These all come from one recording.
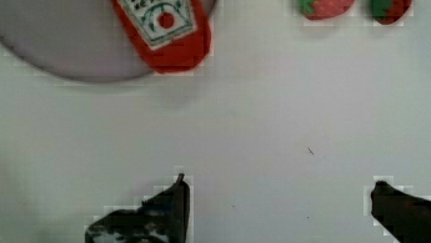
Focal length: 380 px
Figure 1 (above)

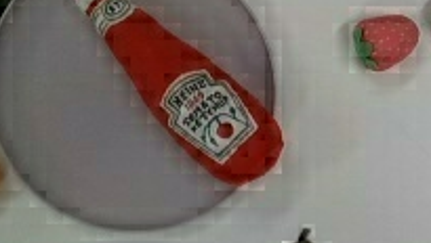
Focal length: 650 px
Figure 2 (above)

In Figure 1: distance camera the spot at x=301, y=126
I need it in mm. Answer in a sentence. The distance from the camera to the spot at x=301, y=126 is 350 mm.
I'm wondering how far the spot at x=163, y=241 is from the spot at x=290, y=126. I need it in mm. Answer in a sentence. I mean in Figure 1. The vector from the spot at x=290, y=126 to the spot at x=163, y=241 has a length of 259 mm.
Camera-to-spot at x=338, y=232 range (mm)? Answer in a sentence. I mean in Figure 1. The z-distance from the camera to the spot at x=338, y=232 is 357 mm.
